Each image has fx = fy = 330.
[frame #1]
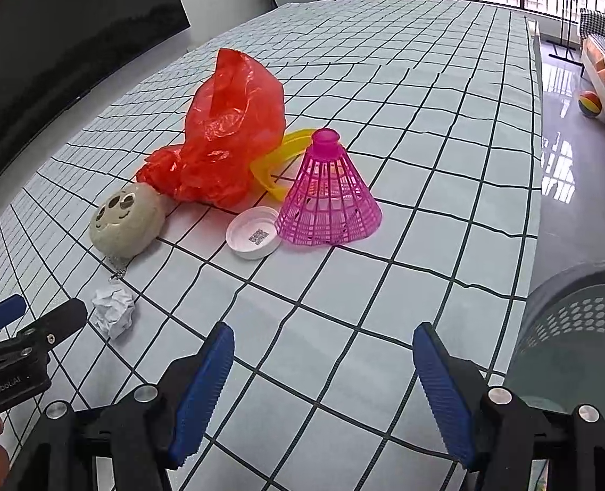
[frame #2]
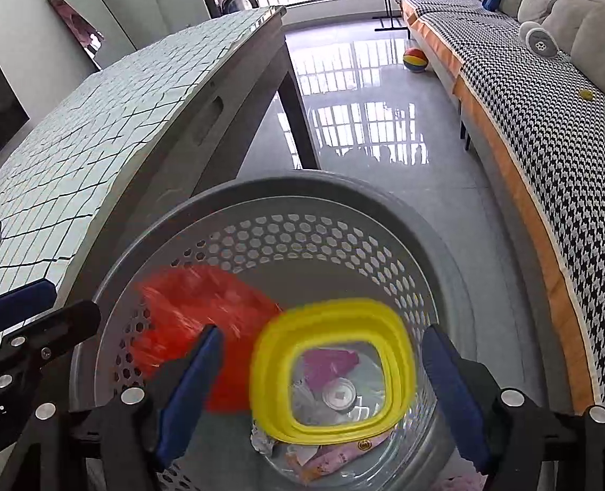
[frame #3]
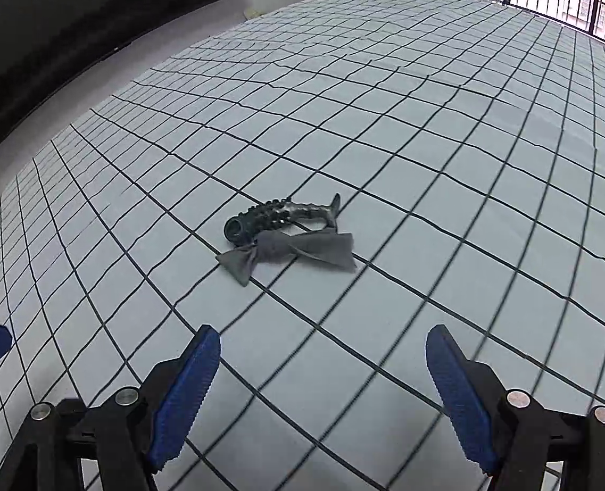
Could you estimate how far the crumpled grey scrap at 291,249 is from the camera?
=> 18.9 centimetres
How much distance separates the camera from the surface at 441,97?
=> 28.0 centimetres
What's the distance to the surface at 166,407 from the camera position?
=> 7.1 centimetres
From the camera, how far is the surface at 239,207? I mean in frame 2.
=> 26.5 centimetres
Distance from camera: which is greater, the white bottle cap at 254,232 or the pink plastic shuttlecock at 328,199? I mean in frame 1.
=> the white bottle cap
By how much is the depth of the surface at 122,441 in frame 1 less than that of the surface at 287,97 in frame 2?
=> 84.8 centimetres
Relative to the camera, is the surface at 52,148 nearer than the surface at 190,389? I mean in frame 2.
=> no
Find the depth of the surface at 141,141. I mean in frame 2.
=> 29.5 centimetres
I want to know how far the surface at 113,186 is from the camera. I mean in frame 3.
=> 28.9 centimetres
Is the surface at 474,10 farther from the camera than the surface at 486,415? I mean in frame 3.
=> yes
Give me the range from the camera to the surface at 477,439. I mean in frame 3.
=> 6.2 centimetres
